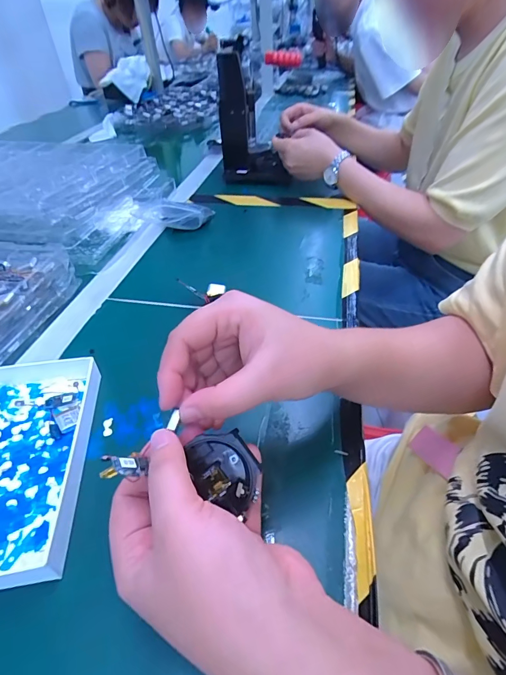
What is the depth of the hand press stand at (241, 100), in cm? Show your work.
Endpoints: (222, 41), (267, 185)
Physical size ≈ 28.3 cm
Apparent size = √((267 - 222)² + (185 - 41)²) = 151 px
Focal length ≈ 370 px
Distance = focal length · physical size / apparent size = 370 · 28.3 / 151 = 69.3 cm
